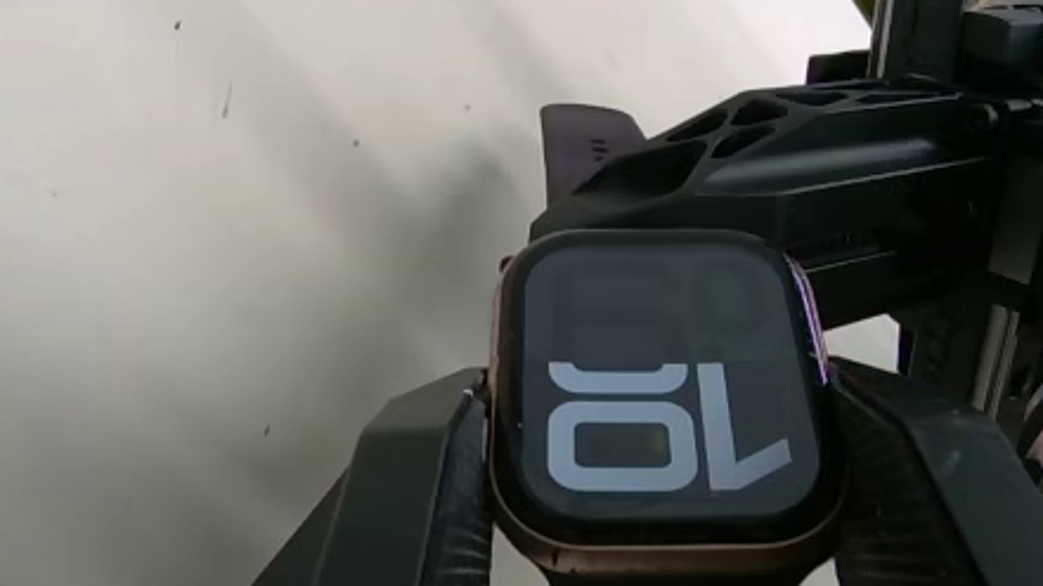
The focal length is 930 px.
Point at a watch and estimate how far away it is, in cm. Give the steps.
Location: (663, 438)
Endpoints: (521, 551), (831, 551)
Apparent span = 831 - 521 = 310 px
Physical span ≈ 2.9 cm
Distance = focal length · physical span / apparent span = 930 · 2.9 / 310 = 8.7 cm
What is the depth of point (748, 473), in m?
0.086
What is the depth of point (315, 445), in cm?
14.9
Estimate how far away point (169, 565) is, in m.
0.123
